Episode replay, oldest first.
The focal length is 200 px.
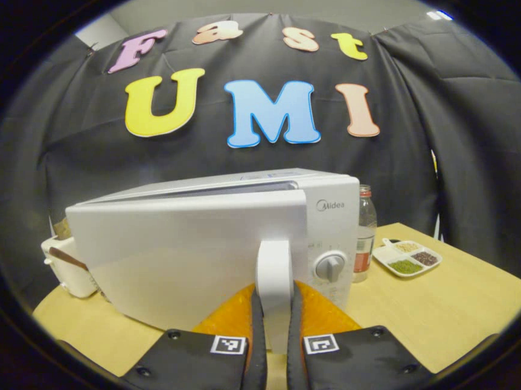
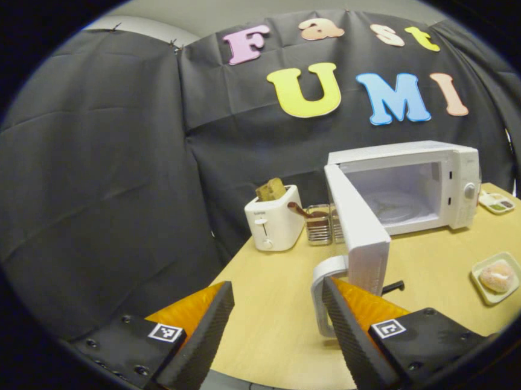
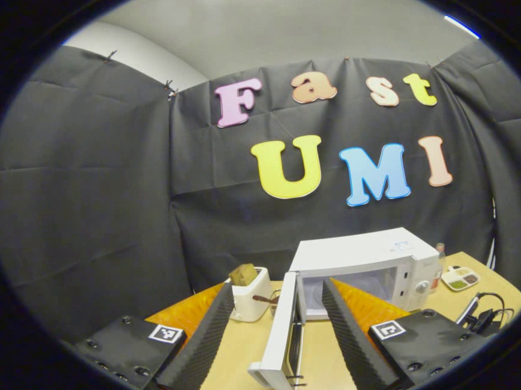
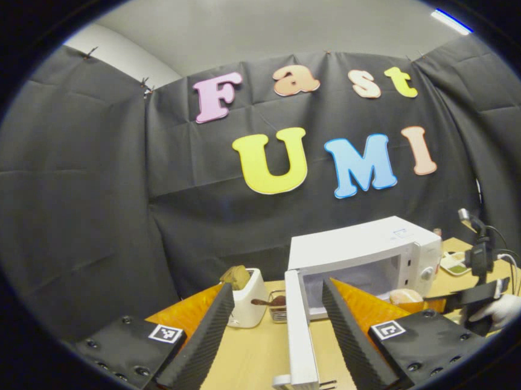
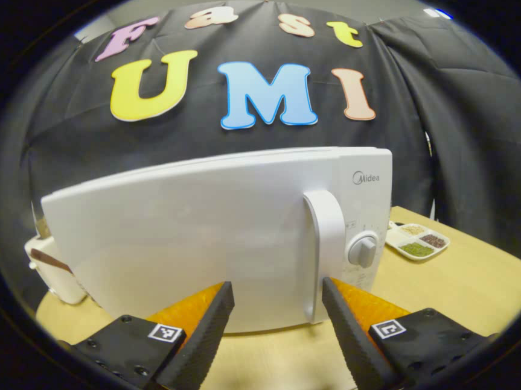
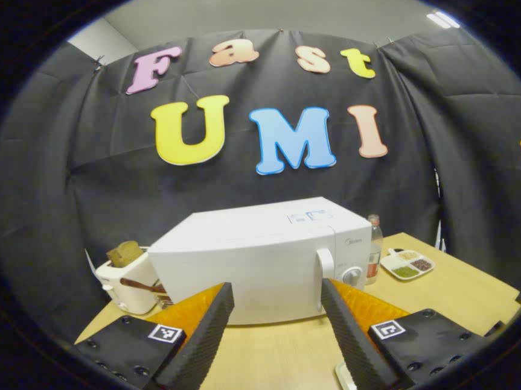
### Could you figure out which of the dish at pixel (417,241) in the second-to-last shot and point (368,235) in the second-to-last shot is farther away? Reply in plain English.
The dish at pixel (417,241) in the second-to-last shot, it's more distant.

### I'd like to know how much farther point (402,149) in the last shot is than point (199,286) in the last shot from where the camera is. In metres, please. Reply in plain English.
Approximately 0.469 m.

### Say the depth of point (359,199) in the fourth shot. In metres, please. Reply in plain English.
Estimated at 0.820 m.

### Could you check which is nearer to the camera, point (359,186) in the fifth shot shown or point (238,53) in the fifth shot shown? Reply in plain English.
Looks like point (359,186) in the fifth shot shown.

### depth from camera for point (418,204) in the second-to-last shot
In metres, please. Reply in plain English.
Close to 0.711 m.

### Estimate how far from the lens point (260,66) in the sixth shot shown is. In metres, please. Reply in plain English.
The camera is 0.741 m from point (260,66) in the sixth shot shown.

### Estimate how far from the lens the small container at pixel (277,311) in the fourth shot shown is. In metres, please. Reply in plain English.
Maybe 0.506 m.

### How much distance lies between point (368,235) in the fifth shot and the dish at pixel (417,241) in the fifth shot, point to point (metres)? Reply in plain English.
About 0.316 m, straight-line.

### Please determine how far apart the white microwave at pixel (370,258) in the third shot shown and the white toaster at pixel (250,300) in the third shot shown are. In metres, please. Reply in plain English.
Best guess: 0.406 m.

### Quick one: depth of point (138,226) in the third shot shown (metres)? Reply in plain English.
0.752 m.

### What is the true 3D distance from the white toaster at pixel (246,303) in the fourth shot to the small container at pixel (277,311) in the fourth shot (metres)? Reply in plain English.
About 0.109 m apart.

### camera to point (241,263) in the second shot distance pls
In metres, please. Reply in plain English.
Maybe 0.545 m.

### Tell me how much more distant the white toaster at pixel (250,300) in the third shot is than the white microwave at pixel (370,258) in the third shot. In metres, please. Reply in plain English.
Looks like 0.106 m.

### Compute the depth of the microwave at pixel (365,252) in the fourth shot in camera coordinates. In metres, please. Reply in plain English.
Roughly 0.420 m.

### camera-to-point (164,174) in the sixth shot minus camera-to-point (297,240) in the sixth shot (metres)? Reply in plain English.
Approximately 0.388 m.

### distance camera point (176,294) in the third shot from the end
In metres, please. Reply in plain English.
That's 0.788 m.

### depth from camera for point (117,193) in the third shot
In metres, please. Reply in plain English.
Its depth is about 0.684 m.

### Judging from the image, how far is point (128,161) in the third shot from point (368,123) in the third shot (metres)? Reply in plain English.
The distance is about 1.212 m.

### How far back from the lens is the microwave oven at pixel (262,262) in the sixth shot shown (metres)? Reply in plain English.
It's 0.308 m away.

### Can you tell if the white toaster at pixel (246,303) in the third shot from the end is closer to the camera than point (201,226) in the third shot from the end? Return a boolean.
True

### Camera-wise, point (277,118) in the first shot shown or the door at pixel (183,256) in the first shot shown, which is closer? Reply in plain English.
The door at pixel (183,256) in the first shot shown, it seems.

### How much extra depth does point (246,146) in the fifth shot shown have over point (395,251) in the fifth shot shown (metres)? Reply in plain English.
0.249 m more distance.

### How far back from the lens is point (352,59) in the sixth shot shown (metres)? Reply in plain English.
Roughly 0.788 m from the viewpoint.

